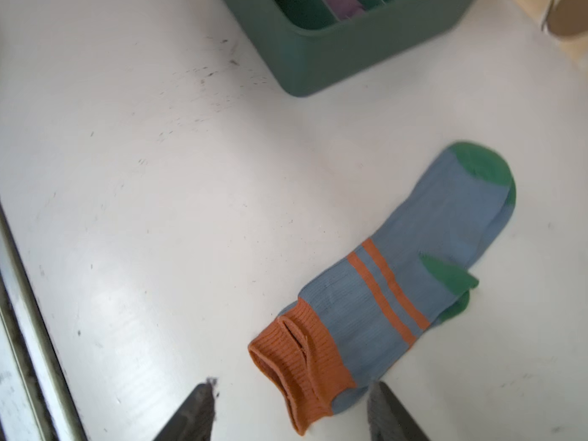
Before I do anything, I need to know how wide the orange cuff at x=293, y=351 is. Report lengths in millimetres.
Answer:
59 mm
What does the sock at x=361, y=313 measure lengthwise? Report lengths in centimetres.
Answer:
31.1 cm
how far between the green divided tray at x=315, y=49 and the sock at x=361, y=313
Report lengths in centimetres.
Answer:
23.0 cm
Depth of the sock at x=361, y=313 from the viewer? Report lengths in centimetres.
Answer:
25.7 cm
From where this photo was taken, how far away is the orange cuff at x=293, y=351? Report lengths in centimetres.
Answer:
24.4 cm
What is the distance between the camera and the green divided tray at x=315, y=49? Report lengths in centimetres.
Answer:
26.2 cm
